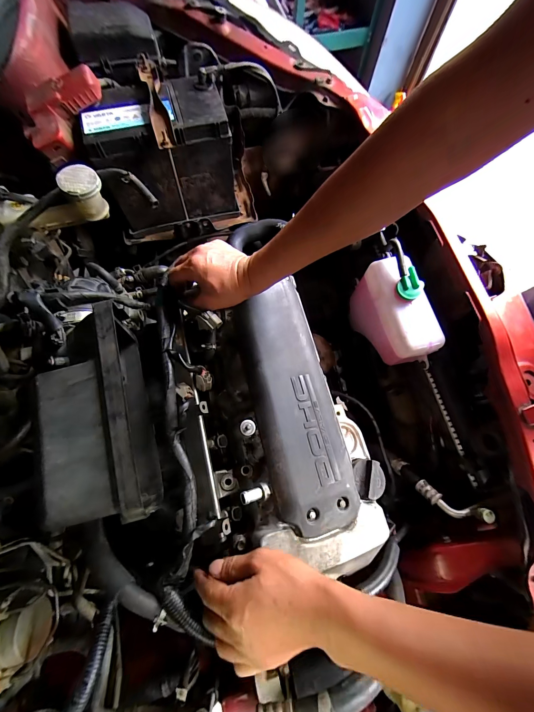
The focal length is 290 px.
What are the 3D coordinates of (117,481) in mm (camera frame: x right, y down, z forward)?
(-139, 116, 270)

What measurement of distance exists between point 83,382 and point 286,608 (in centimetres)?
29.2

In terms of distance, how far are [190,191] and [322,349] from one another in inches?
16.49

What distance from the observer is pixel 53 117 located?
44.4 centimetres

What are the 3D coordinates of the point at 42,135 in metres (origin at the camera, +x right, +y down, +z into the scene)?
(-0.339, -0.334, 0.441)

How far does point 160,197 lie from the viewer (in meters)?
0.565

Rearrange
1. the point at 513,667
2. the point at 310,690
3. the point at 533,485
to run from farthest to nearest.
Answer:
the point at 533,485 → the point at 310,690 → the point at 513,667

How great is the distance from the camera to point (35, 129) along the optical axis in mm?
439

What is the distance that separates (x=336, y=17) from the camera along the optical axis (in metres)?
1.881

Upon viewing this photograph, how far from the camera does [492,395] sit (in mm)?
458

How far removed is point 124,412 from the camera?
0.286 m

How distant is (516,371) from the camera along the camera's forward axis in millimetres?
429

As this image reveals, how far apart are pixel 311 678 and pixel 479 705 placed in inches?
9.18

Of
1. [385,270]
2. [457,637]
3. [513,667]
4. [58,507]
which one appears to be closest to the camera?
[513,667]

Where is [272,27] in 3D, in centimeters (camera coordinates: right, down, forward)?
(1.3, -69.2, 61.4)

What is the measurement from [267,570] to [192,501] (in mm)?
114

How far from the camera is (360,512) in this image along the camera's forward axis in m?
0.389

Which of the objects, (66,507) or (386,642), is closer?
(386,642)

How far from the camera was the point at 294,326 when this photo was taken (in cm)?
43.5

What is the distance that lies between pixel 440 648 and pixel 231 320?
389 millimetres

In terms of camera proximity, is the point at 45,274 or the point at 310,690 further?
the point at 45,274

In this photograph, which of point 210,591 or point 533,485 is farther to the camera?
point 533,485

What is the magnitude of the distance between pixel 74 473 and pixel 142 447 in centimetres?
11.5
